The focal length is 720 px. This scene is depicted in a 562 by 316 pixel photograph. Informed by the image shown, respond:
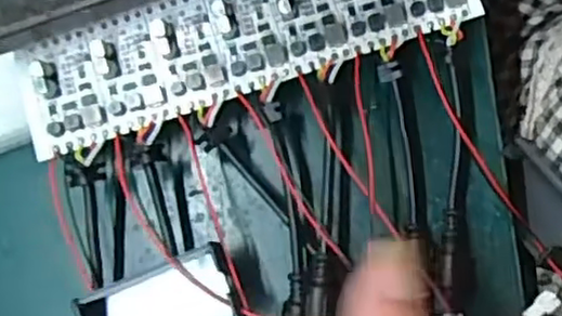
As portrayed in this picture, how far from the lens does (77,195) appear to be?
0.270 m

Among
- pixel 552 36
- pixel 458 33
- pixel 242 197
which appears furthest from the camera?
pixel 552 36

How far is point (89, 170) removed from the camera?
271 mm

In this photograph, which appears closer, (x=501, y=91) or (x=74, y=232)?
(x=74, y=232)

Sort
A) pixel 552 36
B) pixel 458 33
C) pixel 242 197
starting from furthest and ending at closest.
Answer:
pixel 552 36, pixel 242 197, pixel 458 33

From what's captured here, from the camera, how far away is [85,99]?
0.911 feet

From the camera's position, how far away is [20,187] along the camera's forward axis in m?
0.297

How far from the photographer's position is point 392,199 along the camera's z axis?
27.2 centimetres

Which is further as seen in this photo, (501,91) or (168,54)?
(501,91)

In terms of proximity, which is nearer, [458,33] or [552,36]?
[458,33]

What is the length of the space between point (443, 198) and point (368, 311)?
0.322 ft

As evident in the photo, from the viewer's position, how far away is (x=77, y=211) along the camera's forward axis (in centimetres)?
26.9

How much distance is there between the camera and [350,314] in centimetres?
18.5

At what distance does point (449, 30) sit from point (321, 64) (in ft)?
0.163

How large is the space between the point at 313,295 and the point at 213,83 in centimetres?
8.6

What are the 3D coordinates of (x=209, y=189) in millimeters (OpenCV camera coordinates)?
(-27, 12, 286)

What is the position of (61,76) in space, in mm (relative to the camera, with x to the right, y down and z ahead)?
(-82, -31, 281)

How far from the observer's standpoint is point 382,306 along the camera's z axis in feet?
0.607

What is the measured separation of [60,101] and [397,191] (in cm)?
13.1

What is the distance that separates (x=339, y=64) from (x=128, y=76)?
0.079 meters

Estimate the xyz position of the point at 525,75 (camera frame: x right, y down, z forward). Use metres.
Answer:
(0.121, -0.041, 0.346)

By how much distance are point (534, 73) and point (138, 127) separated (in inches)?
7.17

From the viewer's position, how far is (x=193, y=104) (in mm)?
273
